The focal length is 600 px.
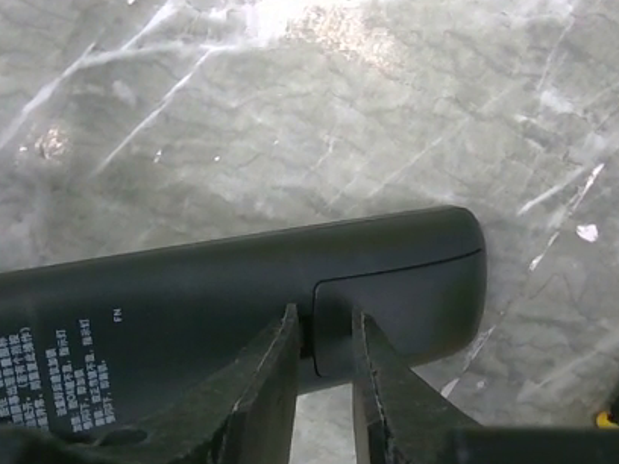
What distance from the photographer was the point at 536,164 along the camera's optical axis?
0.187 metres

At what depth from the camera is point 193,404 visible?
0.296 ft

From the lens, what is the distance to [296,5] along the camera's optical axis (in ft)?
0.624

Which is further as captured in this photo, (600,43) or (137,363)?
(600,43)

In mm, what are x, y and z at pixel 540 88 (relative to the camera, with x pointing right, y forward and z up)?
(72, 183, 45)

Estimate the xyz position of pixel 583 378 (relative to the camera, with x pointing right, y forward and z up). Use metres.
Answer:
(0.092, 0.194, -0.049)

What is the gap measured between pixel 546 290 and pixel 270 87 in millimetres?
112

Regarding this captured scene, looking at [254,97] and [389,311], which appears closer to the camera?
[389,311]

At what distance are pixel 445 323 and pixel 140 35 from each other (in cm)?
13.3

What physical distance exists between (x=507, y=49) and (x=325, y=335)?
0.346 ft

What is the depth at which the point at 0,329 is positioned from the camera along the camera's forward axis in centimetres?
12.6

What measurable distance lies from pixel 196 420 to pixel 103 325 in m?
0.061

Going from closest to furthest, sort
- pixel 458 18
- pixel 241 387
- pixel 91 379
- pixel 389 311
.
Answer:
1. pixel 241 387
2. pixel 91 379
3. pixel 389 311
4. pixel 458 18

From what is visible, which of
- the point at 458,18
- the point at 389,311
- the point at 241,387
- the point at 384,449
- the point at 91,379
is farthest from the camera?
the point at 458,18

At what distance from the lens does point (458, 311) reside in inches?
6.63

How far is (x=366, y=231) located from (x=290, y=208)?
0.043 m

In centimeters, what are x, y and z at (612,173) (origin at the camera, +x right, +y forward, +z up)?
(9.6, 18.4, 1.9)

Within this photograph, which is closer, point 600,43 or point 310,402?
point 600,43

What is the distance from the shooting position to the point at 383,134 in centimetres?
19.2

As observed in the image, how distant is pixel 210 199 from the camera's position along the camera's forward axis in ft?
0.666

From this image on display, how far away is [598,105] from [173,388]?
0.149 m

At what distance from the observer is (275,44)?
19.3cm

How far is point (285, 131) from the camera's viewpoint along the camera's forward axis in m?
0.196
